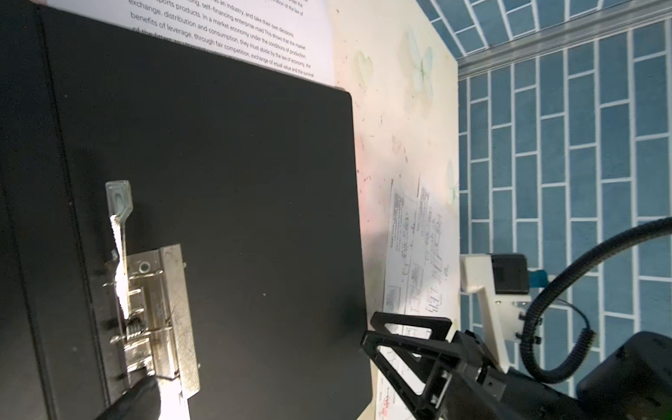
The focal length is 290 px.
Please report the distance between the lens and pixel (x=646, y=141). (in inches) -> 21.9 in
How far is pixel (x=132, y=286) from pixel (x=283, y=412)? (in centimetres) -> 15.0 cm
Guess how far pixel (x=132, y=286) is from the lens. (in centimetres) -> 12.9 cm
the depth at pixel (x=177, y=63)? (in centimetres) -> 15.3 cm
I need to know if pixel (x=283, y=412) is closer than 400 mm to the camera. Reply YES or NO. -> YES
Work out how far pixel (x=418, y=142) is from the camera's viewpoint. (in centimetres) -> 46.2 cm
